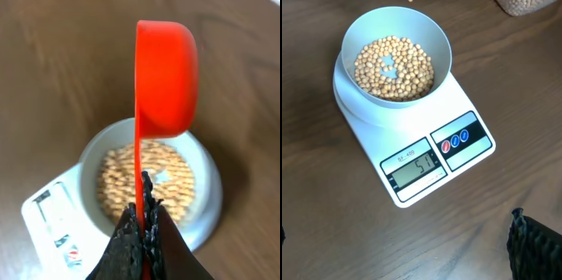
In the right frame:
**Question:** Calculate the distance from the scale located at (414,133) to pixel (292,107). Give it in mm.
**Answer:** roughly 162 millimeters

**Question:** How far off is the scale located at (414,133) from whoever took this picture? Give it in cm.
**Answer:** It's about 31 centimeters away.

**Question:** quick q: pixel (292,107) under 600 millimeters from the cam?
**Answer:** yep

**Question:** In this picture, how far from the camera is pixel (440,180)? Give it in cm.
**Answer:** Close to 31 centimeters.

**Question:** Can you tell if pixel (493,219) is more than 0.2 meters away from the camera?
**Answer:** yep

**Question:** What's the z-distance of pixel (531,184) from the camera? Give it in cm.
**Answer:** I'd say 35 centimeters.

